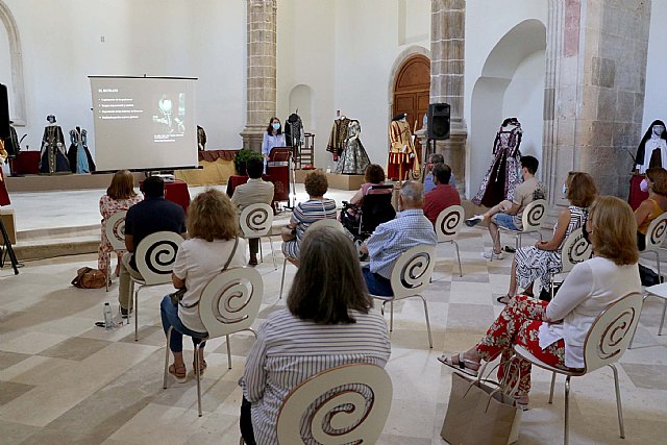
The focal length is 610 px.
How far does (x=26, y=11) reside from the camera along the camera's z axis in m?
12.7

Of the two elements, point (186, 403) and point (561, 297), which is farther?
point (186, 403)

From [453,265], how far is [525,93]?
4964 millimetres

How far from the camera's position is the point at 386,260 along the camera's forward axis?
143 inches

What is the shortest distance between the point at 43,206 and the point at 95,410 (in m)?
7.19

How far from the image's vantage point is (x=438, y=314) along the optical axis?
4.54 meters

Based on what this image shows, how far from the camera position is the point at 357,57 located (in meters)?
15.0

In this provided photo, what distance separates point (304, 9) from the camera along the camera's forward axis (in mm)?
15336

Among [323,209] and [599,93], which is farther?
[599,93]

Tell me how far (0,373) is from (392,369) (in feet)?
7.25

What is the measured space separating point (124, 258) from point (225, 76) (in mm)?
11347

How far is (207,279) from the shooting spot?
2.95 m

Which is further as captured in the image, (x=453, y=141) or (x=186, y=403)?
(x=453, y=141)

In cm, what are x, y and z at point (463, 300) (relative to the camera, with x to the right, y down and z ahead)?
(104, 63, 490)

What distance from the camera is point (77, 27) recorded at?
522 inches

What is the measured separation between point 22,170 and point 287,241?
30.4 ft

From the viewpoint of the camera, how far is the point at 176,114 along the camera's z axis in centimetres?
870

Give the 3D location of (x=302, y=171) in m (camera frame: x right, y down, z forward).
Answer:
(-0.68, -1.13, 13.50)

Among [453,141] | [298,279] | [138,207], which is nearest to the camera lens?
[298,279]

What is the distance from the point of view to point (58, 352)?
12.3 feet

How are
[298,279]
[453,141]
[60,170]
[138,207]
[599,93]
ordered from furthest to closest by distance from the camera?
[60,170], [453,141], [599,93], [138,207], [298,279]

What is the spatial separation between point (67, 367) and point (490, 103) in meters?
7.92

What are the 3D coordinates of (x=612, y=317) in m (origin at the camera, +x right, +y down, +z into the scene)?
(1.07, 0.37, 2.35)
